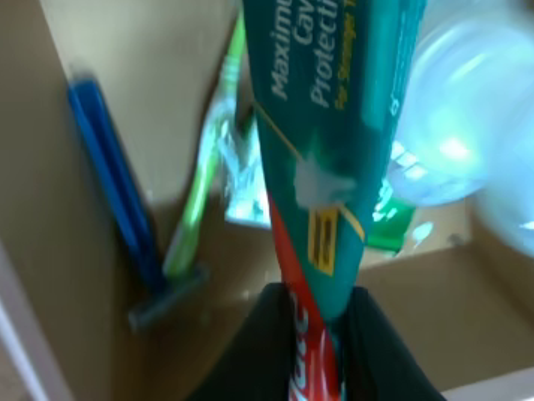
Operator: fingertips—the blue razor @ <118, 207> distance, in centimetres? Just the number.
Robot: 16.2
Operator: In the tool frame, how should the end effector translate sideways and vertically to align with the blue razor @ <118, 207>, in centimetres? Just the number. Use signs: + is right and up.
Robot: (-9.5, -5.9)
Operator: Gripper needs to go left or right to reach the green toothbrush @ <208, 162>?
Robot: left
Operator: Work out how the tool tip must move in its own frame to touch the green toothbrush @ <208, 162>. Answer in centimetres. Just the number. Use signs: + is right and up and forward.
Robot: (-5.4, -4.2, 13.0)
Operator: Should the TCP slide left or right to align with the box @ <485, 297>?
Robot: right
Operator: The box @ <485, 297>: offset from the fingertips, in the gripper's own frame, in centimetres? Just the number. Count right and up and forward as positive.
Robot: (8.2, -10.8, 11.1)
